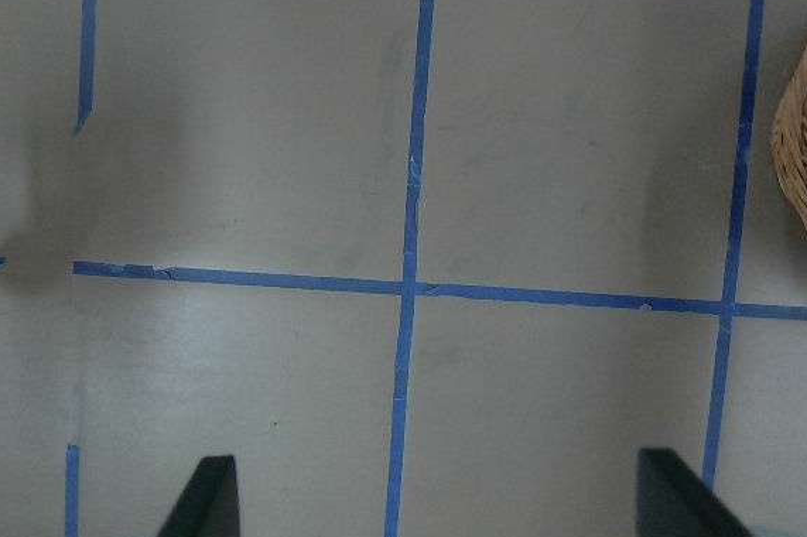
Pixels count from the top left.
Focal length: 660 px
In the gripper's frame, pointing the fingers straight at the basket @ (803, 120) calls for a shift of 24.5 cm right and 9.8 cm up.
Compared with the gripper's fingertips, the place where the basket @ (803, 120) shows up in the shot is higher.
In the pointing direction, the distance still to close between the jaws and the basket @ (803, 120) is 25.6 cm.
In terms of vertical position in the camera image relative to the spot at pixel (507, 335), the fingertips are further down.
